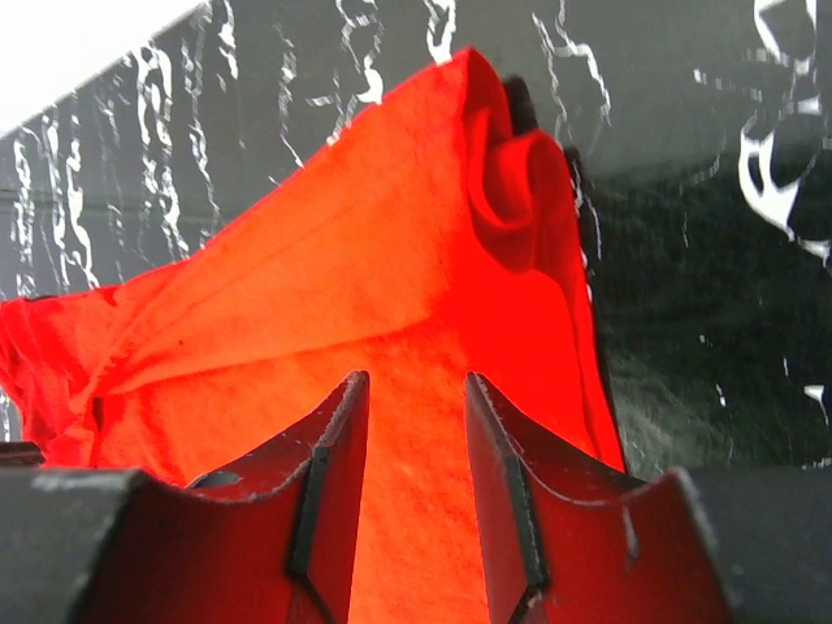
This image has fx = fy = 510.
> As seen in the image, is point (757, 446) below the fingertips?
yes
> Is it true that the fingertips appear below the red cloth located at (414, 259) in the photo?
yes
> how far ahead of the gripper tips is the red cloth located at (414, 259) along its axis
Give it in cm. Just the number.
4.8
